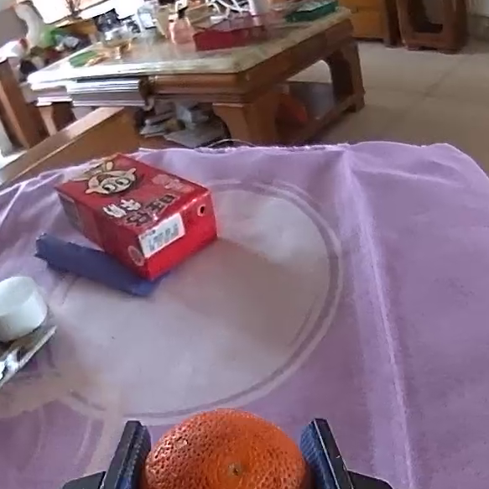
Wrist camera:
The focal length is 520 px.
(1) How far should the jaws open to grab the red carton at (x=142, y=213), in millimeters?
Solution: About 55 millimeters
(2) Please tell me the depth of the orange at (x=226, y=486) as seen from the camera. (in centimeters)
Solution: About 9.7 centimeters
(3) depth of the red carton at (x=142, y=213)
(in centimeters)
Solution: About 25.6 centimeters
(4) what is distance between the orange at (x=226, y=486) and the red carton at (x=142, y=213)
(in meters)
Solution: About 0.185 meters
